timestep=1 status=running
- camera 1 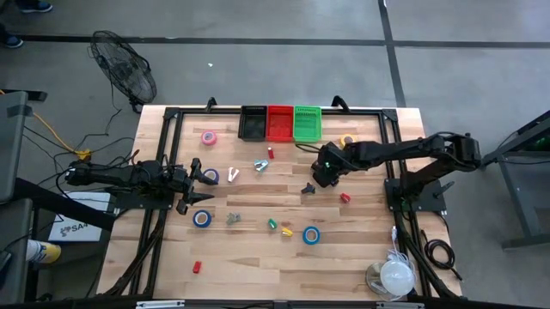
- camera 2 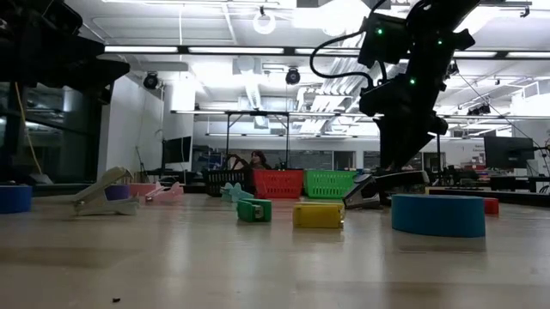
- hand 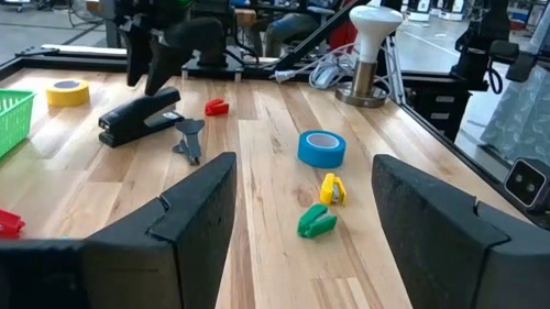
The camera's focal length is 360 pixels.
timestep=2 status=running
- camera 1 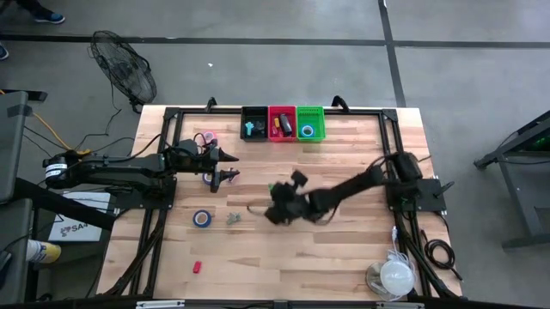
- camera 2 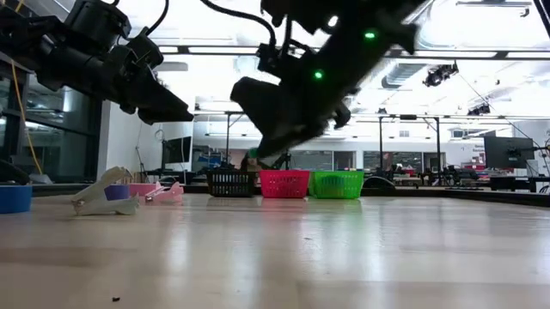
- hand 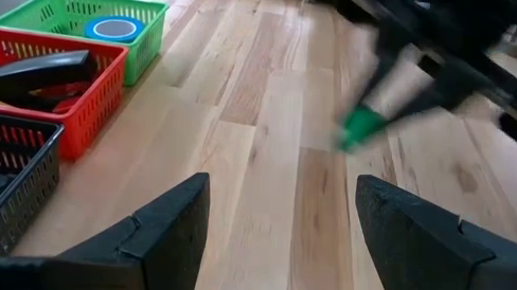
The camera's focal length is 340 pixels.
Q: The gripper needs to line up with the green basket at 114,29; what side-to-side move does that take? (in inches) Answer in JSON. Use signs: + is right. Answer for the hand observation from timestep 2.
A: {"right_in": -6.3}
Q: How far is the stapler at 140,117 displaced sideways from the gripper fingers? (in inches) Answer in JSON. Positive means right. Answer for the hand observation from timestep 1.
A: {"right_in": -7.5}
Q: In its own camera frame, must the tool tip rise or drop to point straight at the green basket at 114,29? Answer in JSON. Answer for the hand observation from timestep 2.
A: {"answer": "up"}
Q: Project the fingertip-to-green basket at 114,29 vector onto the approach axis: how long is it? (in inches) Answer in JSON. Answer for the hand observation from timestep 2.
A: {"answer_in": 11.3}
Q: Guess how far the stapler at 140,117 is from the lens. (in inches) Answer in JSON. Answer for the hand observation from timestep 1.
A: {"answer_in": 18.5}
